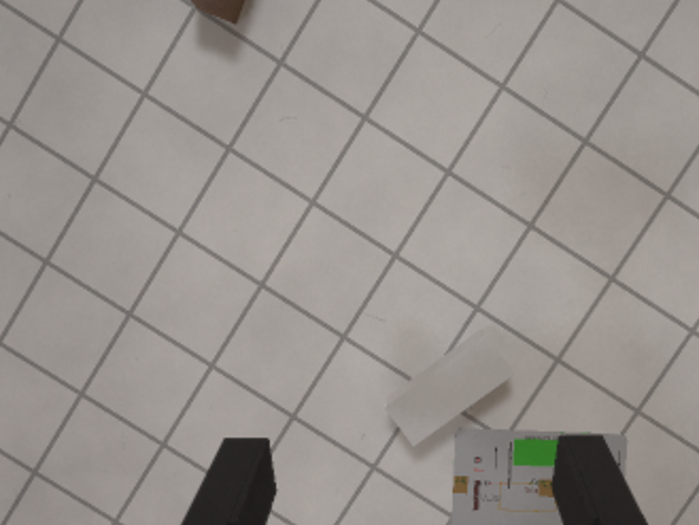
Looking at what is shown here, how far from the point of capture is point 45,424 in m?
0.285

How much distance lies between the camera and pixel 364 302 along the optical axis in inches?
10.31

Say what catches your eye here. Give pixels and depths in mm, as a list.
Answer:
- block [447,387]: 231 mm
- card [510,481]: 247 mm

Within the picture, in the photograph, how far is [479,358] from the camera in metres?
0.230

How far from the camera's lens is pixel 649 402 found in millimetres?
238

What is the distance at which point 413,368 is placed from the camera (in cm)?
25.7

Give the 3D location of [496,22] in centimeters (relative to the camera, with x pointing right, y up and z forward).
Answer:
(7.2, 11.2, 25.7)

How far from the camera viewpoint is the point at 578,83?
25.0 cm

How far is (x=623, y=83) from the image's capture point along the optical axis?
0.246 meters

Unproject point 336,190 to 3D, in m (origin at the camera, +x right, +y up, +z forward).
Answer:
(-0.003, 0.033, 0.266)

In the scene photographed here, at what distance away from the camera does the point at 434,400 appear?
232 mm
